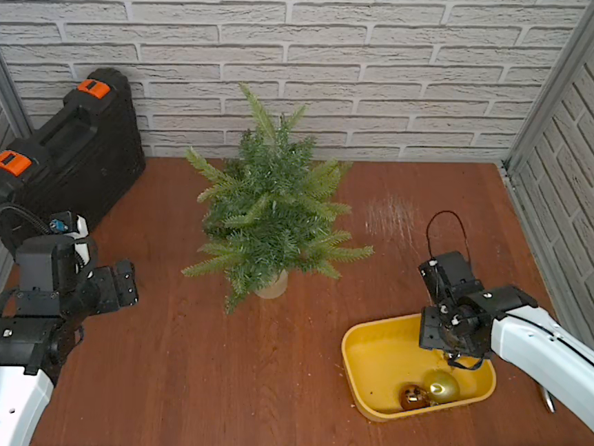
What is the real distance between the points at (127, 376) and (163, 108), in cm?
60.0
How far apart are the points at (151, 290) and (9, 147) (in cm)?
37.4
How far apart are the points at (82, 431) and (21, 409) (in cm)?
41.8
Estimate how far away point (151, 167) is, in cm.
122.1
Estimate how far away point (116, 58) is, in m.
1.06
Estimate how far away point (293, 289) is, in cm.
100.4
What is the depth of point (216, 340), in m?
0.94
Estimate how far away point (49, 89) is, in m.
1.12
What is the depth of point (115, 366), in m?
0.91
